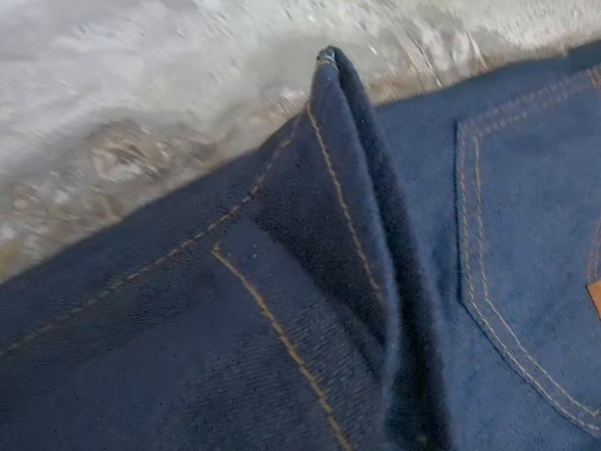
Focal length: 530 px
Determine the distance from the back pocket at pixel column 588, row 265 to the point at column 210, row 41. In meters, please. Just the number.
0.204

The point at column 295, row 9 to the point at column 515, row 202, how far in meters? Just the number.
0.142

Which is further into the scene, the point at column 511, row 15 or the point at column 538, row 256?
point at column 511, row 15

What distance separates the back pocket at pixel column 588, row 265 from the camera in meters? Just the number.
0.232

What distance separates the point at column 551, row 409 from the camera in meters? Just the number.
0.212

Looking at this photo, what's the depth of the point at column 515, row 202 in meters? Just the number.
0.232

